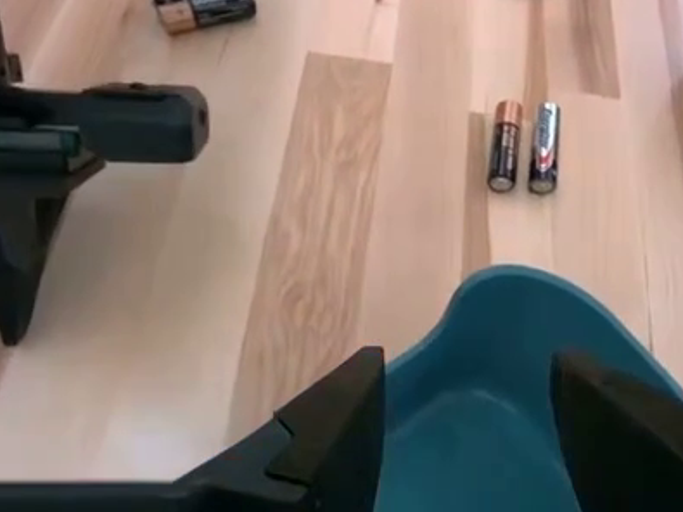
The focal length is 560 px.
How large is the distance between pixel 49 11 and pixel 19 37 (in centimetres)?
2.2

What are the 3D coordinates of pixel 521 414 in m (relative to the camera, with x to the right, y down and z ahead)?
(0.074, 0.065, 0.220)

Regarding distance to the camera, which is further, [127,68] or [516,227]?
[127,68]

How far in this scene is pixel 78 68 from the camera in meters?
0.301

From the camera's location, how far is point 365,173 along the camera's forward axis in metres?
0.277

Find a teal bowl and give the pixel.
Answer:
[512, 339]

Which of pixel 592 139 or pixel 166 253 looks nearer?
pixel 166 253

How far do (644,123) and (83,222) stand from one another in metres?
0.288

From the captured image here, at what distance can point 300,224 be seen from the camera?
10.40 inches

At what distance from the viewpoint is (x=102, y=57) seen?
305mm

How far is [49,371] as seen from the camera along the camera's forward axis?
0.234m

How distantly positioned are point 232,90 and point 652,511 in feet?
0.912

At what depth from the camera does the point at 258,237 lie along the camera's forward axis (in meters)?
0.261

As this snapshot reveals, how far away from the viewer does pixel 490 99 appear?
30.0cm

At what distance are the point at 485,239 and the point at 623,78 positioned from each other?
14.2cm

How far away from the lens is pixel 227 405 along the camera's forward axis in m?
0.228

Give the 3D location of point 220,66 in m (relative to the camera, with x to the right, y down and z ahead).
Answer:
(-0.061, -0.098, 0.305)

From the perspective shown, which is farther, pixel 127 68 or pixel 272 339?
pixel 127 68
